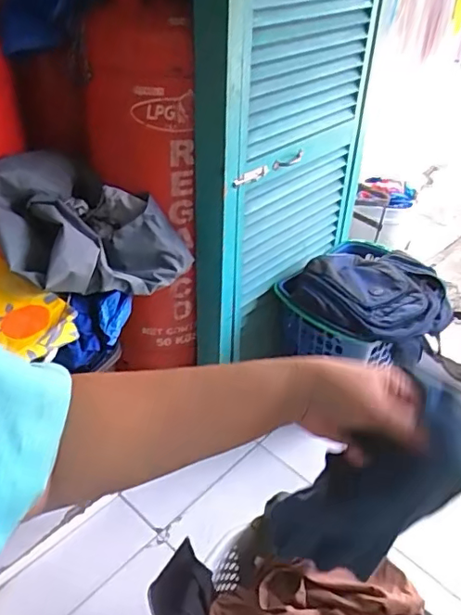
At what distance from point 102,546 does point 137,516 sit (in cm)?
11.3

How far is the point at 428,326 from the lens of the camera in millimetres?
1423

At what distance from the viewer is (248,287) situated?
1.505m

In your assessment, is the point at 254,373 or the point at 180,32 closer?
the point at 254,373

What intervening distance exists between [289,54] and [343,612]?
1107 millimetres

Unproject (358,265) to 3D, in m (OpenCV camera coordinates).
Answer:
(0.387, -0.127, 1.624)

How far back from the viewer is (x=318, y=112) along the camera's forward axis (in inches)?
54.80

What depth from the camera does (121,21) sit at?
108.0 centimetres

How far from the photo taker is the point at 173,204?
1.340m

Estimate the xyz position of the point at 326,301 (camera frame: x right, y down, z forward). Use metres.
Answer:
(0.259, -0.018, 1.459)

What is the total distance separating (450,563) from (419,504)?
150.3 centimetres

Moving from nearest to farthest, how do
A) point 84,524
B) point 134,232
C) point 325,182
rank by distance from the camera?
point 134,232 < point 84,524 < point 325,182

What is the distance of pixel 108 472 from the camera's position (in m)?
0.415

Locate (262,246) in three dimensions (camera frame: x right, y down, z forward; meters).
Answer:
(0.090, -0.171, 1.487)

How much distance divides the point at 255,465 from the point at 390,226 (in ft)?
4.071

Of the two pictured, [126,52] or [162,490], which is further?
[162,490]

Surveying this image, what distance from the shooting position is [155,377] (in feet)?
1.402

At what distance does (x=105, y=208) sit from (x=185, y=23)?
45.5 cm

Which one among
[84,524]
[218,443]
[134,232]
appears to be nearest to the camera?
[218,443]

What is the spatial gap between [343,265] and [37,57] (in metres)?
1.010

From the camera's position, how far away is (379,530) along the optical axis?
48.9 cm

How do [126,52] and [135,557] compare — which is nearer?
[126,52]

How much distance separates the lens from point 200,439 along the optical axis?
0.437m
